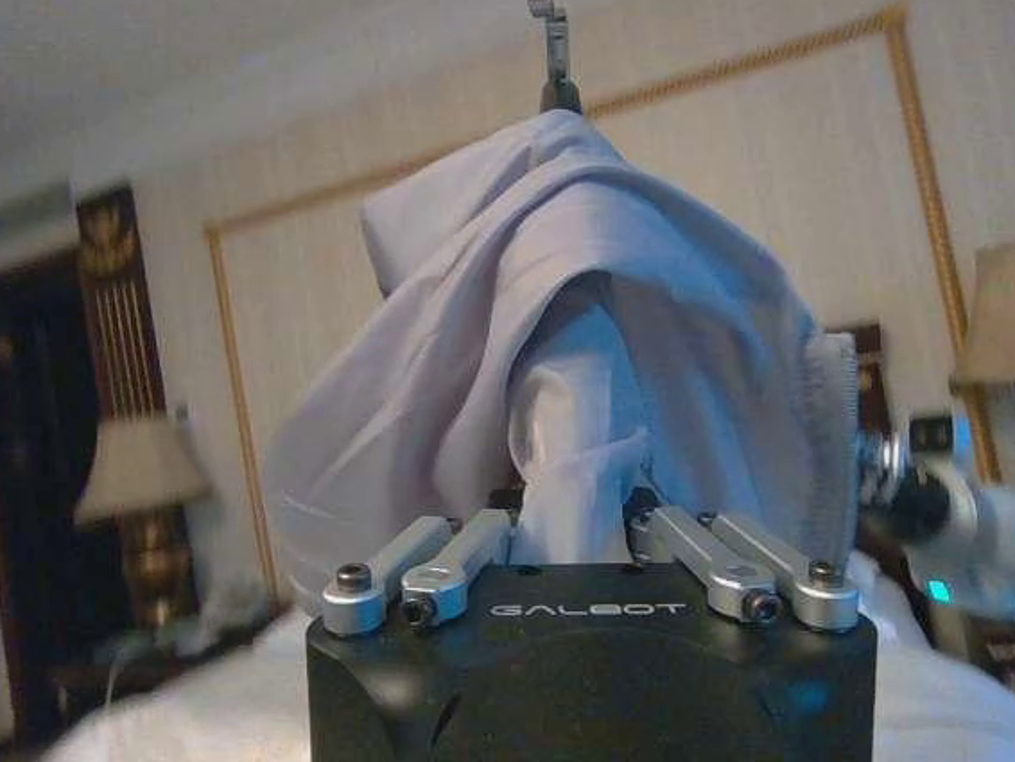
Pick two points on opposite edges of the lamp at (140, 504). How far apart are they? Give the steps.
True size ~ 63.7 cm
Opposite edges: (130, 594), (152, 414)
Size in the image = sqrt((152 - 130)**2 + (594 - 414)**2) = 181 px
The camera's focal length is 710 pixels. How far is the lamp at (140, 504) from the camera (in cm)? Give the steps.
Distance from the camera = focal length * true size / size in the image = 710 * 63.7 / 181 = 249.9 cm
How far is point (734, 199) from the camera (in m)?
2.00
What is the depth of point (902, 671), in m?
1.13
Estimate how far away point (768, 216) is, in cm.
197.1
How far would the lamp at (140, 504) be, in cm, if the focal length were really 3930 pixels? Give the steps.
Distance from the camera = focal length * true size / size in the image = 3930 * 63.7 / 181 = 1383.1 cm
